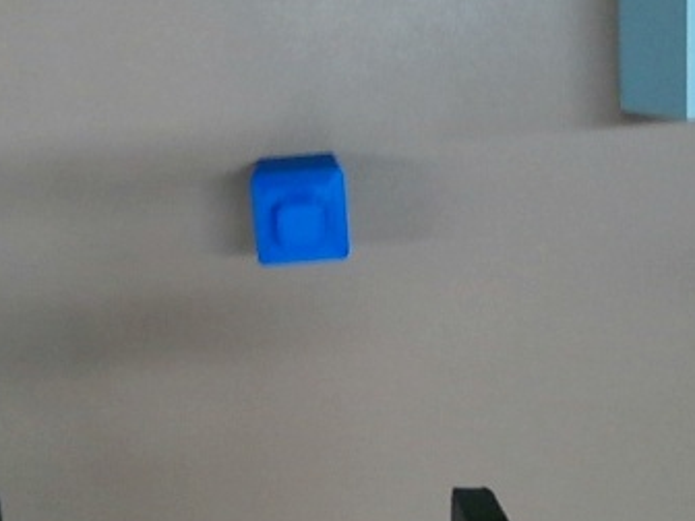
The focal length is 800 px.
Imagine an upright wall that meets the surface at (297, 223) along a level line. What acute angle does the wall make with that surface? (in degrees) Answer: 83 deg.
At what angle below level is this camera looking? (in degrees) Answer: 75 deg.
